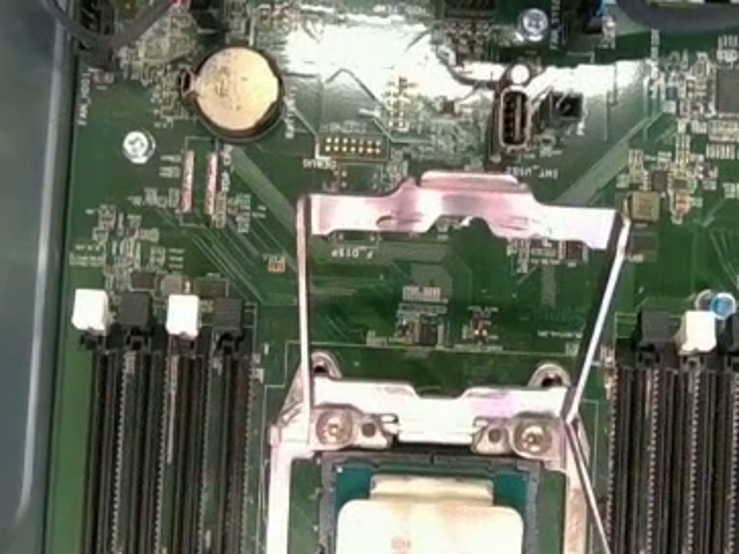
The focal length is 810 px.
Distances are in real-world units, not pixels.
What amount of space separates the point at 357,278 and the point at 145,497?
7.2 centimetres

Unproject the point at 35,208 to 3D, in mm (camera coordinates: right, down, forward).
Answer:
(-76, -16, 186)

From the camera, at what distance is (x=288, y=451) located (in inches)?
7.48

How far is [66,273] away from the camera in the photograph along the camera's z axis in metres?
0.195

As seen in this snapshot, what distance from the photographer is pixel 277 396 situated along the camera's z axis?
0.632 feet

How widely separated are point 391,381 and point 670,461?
0.226 ft

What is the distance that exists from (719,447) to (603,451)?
27mm

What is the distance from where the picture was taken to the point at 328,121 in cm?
19.7

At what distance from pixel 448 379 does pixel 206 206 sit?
7.2cm

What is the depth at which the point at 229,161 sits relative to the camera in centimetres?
19.6

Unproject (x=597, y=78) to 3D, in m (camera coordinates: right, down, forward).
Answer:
(0.056, -0.049, 0.198)

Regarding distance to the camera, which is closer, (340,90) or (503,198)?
(503,198)

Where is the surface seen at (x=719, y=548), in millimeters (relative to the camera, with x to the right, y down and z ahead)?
(83, 64, 188)

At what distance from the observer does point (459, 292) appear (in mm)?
195

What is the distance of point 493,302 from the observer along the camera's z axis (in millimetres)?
195

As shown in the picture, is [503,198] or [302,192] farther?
[302,192]

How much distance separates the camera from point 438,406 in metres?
0.188

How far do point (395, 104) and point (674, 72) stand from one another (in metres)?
0.070

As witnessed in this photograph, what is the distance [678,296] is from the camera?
19.5 centimetres

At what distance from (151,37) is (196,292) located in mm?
63
